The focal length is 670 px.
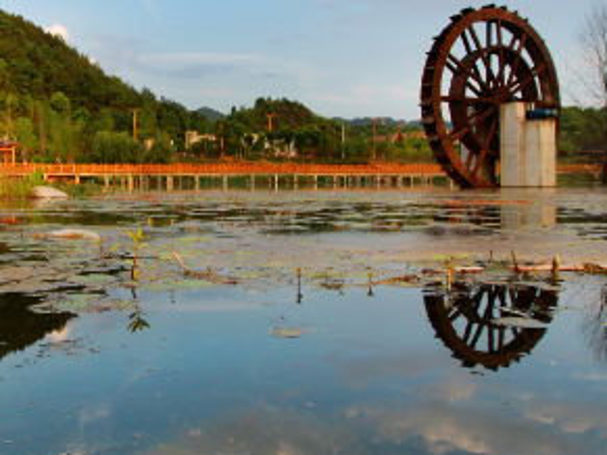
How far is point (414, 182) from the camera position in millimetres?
40392

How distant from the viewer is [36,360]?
7.92 feet

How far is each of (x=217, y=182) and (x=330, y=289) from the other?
38.8 meters

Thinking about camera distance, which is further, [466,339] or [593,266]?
[593,266]

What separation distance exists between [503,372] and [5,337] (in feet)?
6.23

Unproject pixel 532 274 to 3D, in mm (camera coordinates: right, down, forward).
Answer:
(1383, 264, 4414)

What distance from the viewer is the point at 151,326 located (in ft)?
9.77

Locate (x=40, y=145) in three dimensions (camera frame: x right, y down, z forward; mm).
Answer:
(-20604, -6399, 50125)

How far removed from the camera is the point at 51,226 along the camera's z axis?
7782mm

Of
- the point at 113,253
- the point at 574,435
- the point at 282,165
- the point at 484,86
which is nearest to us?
the point at 574,435

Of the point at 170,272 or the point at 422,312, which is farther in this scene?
the point at 170,272

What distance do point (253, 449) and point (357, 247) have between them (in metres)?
4.20

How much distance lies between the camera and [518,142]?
22.3 m

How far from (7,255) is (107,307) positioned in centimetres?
203

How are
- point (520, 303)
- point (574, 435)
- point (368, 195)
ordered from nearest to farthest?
point (574, 435)
point (520, 303)
point (368, 195)

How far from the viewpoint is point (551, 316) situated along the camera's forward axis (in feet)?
10.8

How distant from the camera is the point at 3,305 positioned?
327cm

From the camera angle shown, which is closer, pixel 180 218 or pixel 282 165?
pixel 180 218

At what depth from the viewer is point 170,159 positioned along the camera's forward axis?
157 ft

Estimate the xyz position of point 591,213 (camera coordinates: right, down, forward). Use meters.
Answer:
(4.08, -0.25, 10.34)

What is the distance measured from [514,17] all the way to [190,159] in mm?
32232

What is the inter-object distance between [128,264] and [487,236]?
11.8ft

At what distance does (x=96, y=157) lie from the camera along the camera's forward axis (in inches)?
1852
